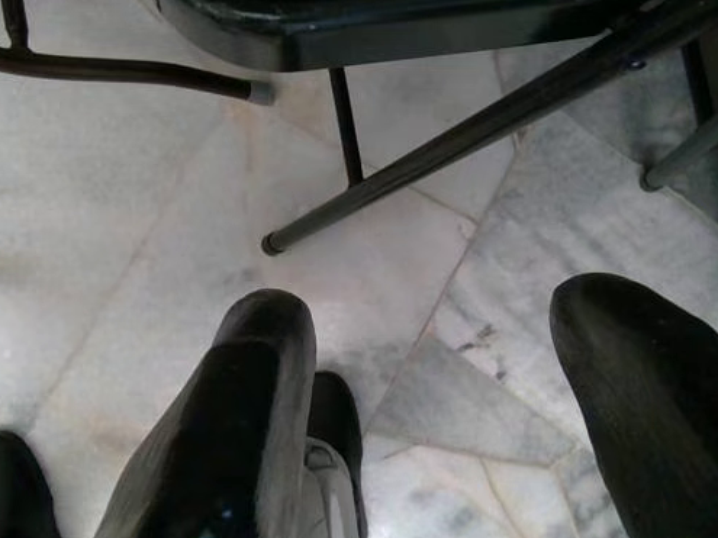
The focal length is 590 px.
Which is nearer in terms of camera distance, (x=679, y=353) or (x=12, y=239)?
(x=679, y=353)

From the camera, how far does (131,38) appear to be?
2.153ft

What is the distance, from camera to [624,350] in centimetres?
7.8

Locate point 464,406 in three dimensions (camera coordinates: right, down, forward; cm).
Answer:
(11.6, 15.0, 63.2)

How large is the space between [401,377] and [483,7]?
0.459 metres

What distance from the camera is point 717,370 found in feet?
0.224

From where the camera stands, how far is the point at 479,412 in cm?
63.2

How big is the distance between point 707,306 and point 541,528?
310mm

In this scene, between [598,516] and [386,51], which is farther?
[598,516]

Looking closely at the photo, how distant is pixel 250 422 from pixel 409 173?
1.204 ft

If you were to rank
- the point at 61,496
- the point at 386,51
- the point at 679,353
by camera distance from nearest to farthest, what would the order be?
the point at 679,353 < the point at 386,51 < the point at 61,496

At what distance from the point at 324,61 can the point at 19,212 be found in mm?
535

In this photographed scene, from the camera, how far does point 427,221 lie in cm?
64.9

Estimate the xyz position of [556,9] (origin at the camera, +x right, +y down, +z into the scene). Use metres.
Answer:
(0.082, -0.107, 0.240)

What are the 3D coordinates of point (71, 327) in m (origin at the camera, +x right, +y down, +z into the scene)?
(-0.312, 0.063, 0.631)

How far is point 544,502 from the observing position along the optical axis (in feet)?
2.042

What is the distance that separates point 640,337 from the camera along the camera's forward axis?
76 millimetres

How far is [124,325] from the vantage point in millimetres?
633

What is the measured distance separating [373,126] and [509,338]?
0.278 metres

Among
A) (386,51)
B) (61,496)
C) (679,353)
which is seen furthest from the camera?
(61,496)

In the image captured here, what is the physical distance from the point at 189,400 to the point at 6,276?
67.7cm

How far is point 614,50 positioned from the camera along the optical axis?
10.58 inches

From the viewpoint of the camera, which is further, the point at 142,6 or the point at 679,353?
the point at 142,6
